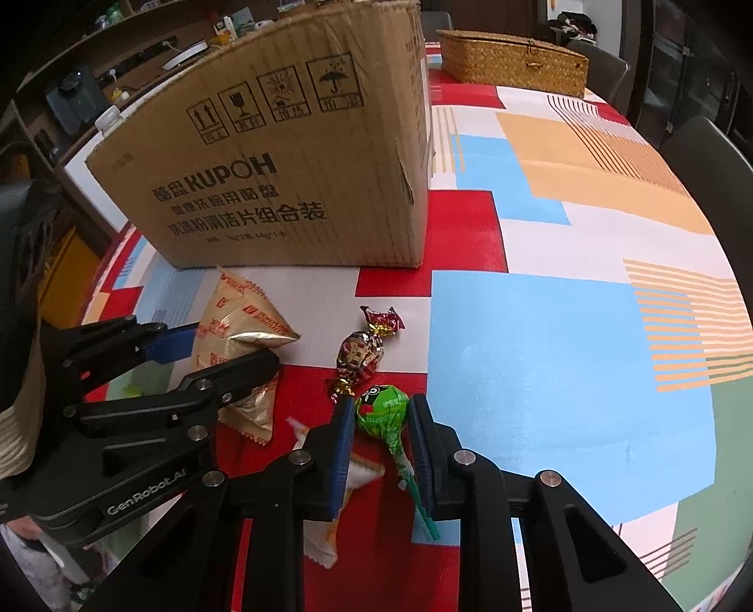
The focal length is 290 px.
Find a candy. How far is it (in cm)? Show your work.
Position in the image: (362, 351)
Opposite edges: (330, 397), (385, 312)
Apparent size = sqrt((385 - 330)**2 + (397 - 312)**2) = 101 px
Real size ~ 5.4 cm
Depth = focal length * real size / apparent size = 290 * 5.4 / 101 = 15.5 cm
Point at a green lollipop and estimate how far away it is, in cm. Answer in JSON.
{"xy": [380, 408], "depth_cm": 11.7}
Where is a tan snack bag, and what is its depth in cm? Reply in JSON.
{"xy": [239, 321], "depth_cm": 12.7}
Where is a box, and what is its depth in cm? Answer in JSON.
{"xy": [288, 147], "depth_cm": 10.5}
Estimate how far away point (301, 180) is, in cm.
12.3
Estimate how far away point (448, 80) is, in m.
0.355
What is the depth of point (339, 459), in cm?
8.1
